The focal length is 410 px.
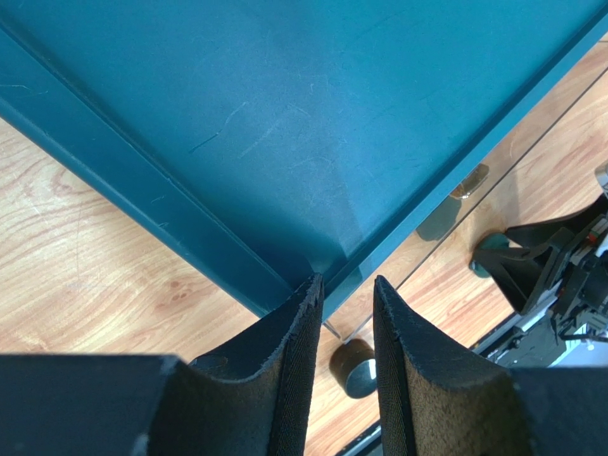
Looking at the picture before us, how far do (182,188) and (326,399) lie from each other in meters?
0.34

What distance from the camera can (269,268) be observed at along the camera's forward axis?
14.1 centimetres

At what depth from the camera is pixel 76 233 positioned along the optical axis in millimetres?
264

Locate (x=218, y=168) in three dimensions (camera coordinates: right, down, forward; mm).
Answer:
(-25, -17, 124)

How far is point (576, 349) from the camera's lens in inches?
23.31

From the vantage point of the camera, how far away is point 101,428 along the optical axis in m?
0.03

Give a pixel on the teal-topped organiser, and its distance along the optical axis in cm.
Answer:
(268,114), 12.4 cm

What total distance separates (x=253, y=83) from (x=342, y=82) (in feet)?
0.09

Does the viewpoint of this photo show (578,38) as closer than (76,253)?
Yes

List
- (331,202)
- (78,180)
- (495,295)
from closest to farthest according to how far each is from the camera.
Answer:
(331,202) < (78,180) < (495,295)

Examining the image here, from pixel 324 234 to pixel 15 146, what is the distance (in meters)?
0.19

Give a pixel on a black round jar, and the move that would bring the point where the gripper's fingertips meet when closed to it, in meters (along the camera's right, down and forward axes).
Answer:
(358, 369), offset (0.035, 0.107, 0.218)

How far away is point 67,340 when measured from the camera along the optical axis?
286mm

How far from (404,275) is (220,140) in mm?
305

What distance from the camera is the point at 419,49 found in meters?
0.13

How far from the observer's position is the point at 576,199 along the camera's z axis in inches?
18.35

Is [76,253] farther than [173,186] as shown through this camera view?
Yes

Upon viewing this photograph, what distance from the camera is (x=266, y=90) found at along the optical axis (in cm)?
12.1

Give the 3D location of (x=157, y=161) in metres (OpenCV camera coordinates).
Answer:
(-0.040, -0.018, 0.118)
